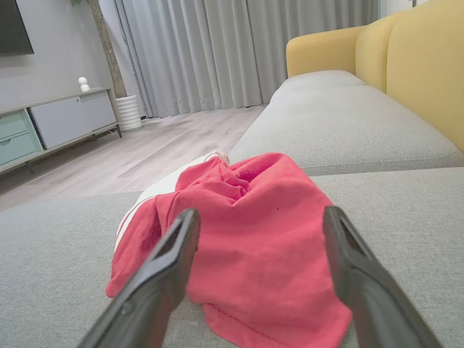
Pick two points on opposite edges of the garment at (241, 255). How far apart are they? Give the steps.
True size ≈ 17.2 cm
Edges: (212, 330), (282, 153)
Size in pixels = √((282 - 212)² + (330 - 153)²) = 190 px
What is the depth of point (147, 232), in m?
0.25
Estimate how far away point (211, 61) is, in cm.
371.0
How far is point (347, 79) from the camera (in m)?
1.89
